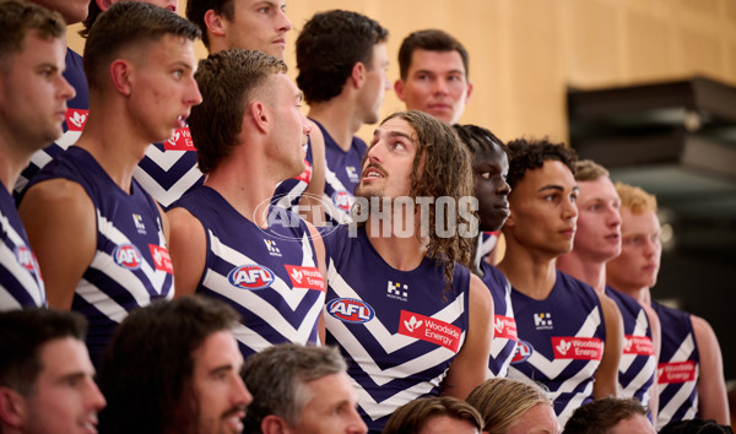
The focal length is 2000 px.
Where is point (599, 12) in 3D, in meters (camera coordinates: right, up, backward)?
(1.98, 1.75, -17.14)

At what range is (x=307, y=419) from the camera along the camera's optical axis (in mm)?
4484

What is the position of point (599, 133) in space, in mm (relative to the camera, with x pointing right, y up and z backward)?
(2043, 742, -17656)

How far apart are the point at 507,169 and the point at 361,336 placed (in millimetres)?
1554

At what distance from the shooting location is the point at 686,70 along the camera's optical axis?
18.9 metres

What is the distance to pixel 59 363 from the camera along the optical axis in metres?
3.66

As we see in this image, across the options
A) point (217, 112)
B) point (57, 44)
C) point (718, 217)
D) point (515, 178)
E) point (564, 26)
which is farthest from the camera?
point (718, 217)

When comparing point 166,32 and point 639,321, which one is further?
point 639,321

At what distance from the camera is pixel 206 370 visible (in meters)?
3.96

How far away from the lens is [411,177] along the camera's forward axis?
644 cm

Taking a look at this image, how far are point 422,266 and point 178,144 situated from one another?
89 cm

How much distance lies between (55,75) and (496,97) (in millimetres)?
10661

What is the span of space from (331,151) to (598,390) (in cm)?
144

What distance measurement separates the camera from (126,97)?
16.1 feet

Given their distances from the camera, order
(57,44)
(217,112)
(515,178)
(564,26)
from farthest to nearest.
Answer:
(564,26) → (515,178) → (217,112) → (57,44)

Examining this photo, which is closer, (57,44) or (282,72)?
(57,44)

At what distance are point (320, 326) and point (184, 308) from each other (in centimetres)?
193

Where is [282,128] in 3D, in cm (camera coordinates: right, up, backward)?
(-25, 26, -580)

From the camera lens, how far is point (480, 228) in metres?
7.23

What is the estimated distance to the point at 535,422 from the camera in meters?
5.87

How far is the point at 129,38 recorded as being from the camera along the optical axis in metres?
4.95

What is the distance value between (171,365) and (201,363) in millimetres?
92

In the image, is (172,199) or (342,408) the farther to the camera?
(172,199)
